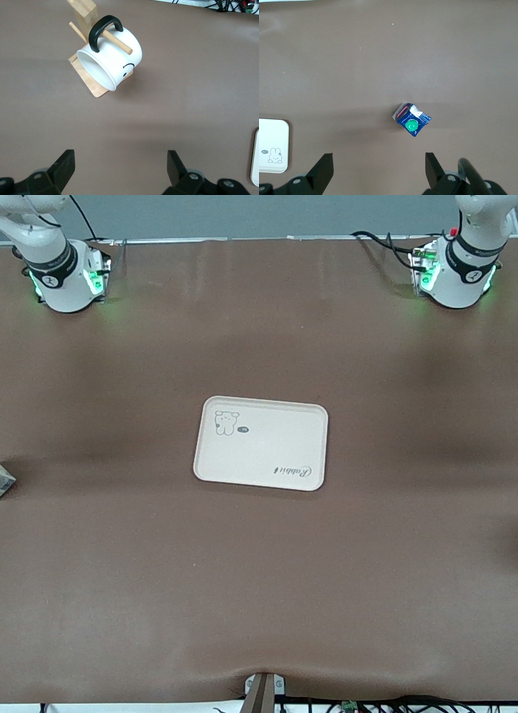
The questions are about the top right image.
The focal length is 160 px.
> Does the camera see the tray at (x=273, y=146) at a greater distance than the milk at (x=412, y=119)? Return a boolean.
True
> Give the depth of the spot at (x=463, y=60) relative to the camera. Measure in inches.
23.9 in
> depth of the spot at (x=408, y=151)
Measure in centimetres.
63.1 cm
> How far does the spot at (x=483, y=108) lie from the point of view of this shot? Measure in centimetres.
61.3 cm
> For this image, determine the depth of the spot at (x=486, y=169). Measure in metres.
0.624 m
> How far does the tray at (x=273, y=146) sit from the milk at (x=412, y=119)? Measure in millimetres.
602 mm
